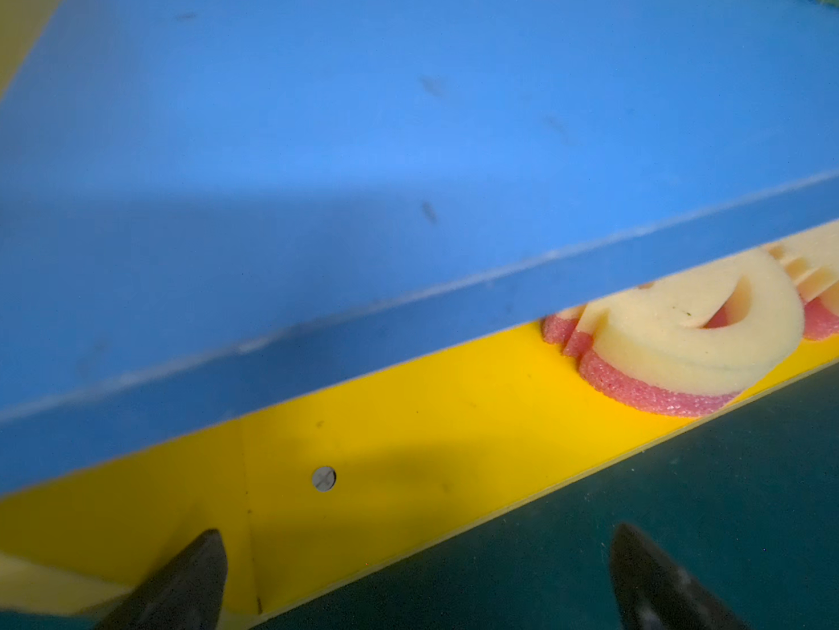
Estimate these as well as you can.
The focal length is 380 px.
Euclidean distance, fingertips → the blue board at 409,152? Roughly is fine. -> 0.08 metres.
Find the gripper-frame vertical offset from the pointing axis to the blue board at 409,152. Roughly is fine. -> 0.08 metres up.
